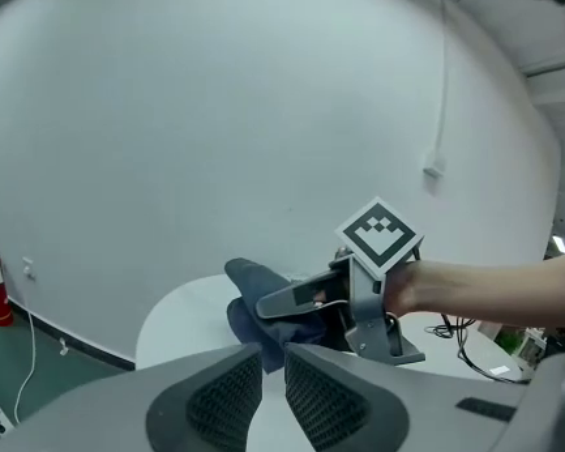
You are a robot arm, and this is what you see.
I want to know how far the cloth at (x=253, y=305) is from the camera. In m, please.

0.228 metres

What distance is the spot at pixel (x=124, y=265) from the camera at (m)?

0.622 metres

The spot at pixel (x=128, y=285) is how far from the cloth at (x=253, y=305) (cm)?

72.2 centimetres

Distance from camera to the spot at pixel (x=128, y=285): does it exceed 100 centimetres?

no

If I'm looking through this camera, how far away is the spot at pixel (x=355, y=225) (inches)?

7.4 inches

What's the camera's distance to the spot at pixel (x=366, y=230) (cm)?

18.2 centimetres

